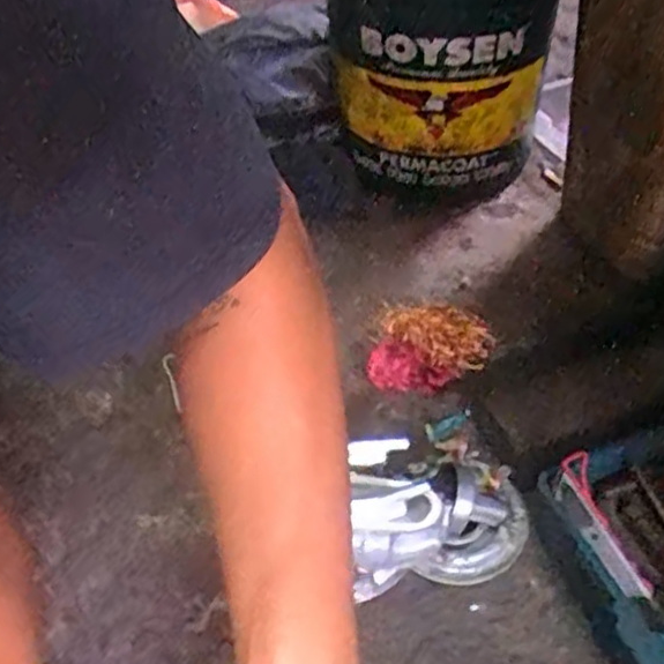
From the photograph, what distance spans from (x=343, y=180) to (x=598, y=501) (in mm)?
614

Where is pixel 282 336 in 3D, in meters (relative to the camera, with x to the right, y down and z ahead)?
(-0.023, 0.002, 0.376)

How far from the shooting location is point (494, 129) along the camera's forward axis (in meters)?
0.911

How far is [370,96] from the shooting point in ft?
2.972

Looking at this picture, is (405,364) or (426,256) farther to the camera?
(426,256)

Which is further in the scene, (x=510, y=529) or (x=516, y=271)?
(x=516, y=271)

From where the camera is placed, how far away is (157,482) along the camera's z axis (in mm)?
734

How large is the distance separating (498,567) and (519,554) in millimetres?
20

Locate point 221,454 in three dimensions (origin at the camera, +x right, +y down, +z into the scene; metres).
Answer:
(-0.051, 0.056, 0.370)

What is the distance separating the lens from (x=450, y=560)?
25.53 inches

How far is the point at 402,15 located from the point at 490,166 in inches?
8.10

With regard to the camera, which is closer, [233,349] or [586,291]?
[233,349]

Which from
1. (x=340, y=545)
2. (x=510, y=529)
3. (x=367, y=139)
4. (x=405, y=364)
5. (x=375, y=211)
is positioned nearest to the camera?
(x=340, y=545)

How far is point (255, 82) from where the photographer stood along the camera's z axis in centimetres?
115.7

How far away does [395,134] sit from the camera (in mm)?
928

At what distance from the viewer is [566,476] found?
0.622 meters

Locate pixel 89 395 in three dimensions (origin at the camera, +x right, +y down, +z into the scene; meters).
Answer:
(-0.243, 0.063, 0.809)

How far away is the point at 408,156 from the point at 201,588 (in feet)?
1.786

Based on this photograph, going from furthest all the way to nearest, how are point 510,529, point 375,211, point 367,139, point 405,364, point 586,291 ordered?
1. point 375,211
2. point 367,139
3. point 586,291
4. point 405,364
5. point 510,529

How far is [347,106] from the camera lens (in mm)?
973

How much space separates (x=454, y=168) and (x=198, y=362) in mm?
622

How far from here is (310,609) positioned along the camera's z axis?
34.4 cm

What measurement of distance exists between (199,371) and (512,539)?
0.375 meters
